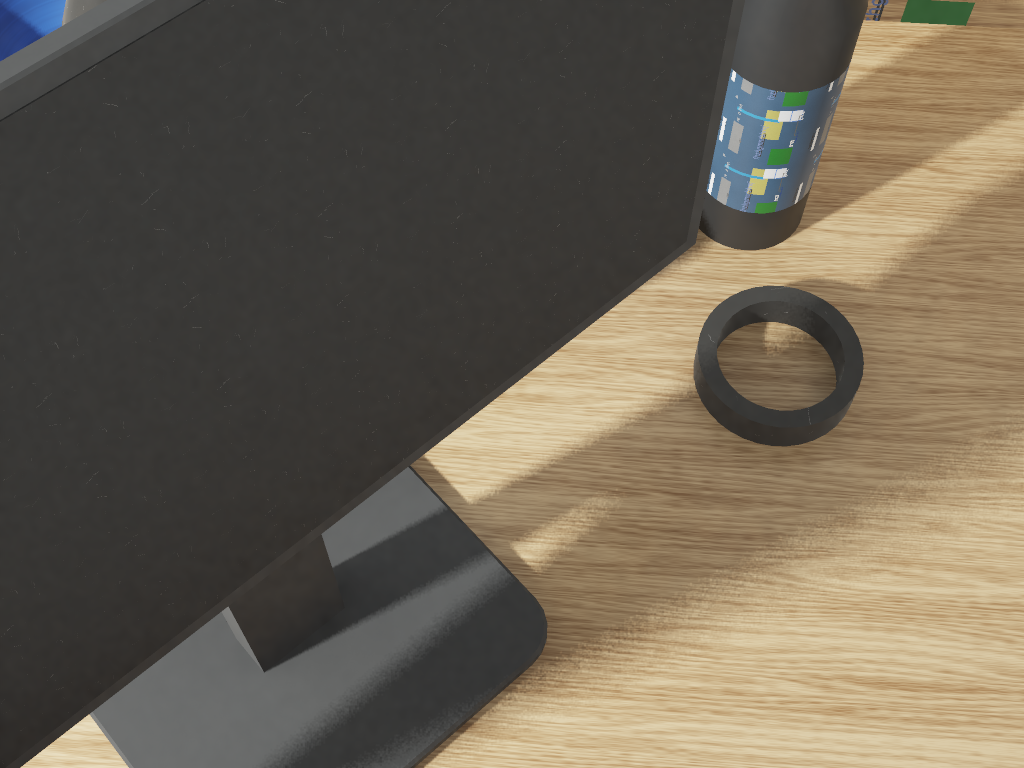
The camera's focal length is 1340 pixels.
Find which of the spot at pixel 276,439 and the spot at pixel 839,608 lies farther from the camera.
The spot at pixel 839,608
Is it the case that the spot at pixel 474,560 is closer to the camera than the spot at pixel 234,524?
No
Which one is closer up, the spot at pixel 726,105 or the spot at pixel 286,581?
The spot at pixel 286,581
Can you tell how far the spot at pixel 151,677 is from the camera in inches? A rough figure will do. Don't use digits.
Twenty-eight inches
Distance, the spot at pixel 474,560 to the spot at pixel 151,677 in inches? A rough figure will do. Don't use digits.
Seven inches
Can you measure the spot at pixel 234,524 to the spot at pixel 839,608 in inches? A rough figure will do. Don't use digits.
Fourteen inches
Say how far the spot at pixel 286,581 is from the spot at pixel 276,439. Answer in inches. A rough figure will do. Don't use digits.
Six inches
